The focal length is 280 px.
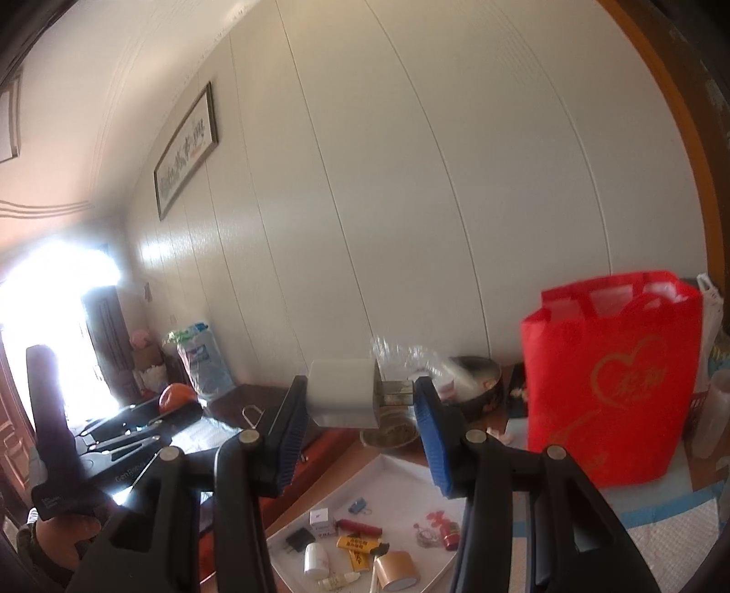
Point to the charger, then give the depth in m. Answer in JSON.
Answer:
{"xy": [343, 398], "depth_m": 0.103}

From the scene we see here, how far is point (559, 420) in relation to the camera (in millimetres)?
268

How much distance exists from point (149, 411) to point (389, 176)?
803mm

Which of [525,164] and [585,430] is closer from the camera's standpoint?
[585,430]

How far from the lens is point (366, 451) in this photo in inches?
22.75

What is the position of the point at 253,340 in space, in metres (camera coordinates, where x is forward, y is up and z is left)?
(1.400, -0.173, 0.573)

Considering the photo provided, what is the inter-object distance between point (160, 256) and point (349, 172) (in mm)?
2039

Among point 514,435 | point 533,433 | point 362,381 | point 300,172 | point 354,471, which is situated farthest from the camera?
point 300,172

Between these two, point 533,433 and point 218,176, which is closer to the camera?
point 533,433

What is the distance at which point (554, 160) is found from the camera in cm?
51.2

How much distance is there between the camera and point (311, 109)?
32.66 inches

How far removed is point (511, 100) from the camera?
0.509 m

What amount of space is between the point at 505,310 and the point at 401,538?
0.614 meters

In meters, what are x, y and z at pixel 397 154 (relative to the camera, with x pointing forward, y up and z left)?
(0.733, 0.450, -0.102)

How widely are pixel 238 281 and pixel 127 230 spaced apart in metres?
2.907

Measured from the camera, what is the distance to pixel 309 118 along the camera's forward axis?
0.845m

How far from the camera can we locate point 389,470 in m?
0.493

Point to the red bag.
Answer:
[612,383]

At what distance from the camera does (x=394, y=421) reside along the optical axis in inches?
25.28
